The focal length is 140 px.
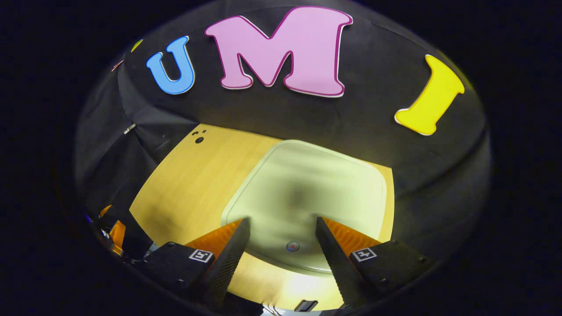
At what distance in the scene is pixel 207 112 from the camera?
1.887ft

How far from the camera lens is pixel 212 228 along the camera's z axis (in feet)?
1.249

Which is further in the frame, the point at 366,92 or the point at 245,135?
the point at 245,135

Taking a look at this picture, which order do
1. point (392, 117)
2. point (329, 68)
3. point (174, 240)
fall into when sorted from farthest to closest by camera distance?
1. point (174, 240)
2. point (392, 117)
3. point (329, 68)

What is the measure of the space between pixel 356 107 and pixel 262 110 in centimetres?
30.3

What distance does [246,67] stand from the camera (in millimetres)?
290

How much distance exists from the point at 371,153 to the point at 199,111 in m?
0.801

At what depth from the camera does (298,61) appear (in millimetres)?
240

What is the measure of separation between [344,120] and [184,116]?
2.851 ft

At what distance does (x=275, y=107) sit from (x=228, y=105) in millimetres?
199

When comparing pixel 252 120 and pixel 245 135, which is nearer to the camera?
pixel 252 120

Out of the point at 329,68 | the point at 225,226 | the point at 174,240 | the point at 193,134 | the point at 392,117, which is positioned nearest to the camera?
the point at 225,226

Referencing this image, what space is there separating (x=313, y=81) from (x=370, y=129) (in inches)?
8.98

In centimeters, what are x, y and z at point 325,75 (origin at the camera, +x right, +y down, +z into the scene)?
(10.2, -22.7, 25.5)

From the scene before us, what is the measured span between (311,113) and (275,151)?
0.781ft

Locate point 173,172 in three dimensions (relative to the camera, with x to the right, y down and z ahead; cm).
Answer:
(-52.2, 5.1, 54.6)

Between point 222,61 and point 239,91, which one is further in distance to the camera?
point 239,91

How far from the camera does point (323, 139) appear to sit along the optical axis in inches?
20.06

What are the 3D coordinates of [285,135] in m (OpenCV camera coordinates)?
(0.019, -0.130, 0.591)

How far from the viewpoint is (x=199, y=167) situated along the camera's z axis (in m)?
0.561

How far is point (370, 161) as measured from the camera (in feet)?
1.682

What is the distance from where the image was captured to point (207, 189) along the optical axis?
48.6 centimetres

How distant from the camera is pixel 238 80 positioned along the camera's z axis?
341mm
